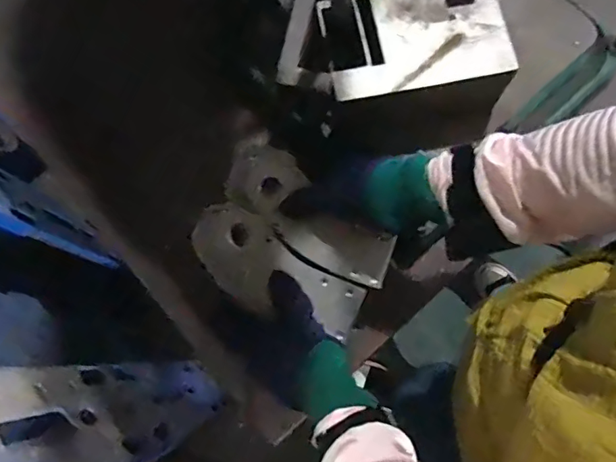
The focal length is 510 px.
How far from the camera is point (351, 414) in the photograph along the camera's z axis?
1.418 ft

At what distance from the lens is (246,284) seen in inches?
20.60

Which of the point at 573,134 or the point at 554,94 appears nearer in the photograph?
the point at 573,134

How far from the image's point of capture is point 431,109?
1.894 ft

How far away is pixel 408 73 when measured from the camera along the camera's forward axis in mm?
511

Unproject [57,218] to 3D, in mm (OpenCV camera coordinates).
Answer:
(-495, -25, 1013)

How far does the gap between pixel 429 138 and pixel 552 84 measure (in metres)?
0.17

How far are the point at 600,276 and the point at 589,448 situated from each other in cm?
19.5

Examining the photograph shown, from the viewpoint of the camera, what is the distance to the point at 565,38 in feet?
1.99

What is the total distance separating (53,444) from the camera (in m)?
0.51

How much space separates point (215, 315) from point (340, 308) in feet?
0.52

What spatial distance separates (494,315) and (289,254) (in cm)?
20.3

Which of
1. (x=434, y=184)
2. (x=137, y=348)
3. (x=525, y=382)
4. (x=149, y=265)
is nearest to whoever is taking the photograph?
(x=525, y=382)

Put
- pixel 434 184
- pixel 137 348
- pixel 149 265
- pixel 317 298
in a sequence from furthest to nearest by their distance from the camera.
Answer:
pixel 137 348 → pixel 149 265 → pixel 317 298 → pixel 434 184

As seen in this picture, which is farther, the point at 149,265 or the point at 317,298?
the point at 149,265

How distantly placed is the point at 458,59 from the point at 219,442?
42.01 inches

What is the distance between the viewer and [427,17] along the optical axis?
52.2cm

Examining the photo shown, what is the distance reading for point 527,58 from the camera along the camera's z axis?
0.62m

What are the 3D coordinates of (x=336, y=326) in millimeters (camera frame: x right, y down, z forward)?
(29, 98, 527)

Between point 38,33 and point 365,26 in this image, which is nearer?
point 365,26

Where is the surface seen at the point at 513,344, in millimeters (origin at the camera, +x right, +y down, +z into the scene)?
(156, 86, 388)

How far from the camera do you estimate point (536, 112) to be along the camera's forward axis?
0.64 m

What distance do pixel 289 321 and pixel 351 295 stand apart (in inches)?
2.75
